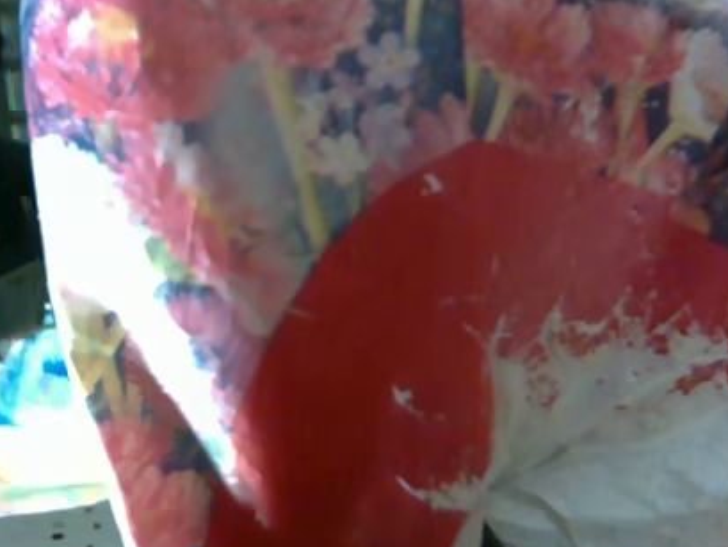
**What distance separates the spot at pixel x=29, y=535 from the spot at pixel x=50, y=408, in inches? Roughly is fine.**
about 25 inches

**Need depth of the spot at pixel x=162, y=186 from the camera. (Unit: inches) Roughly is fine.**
about 3 inches

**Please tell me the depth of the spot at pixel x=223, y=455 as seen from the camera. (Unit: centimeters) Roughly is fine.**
about 7 centimeters

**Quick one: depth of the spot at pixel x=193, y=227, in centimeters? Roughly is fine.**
about 8 centimeters

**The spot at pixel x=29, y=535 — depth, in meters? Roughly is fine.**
about 0.41 meters

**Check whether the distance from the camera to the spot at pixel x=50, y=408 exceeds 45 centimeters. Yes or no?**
yes

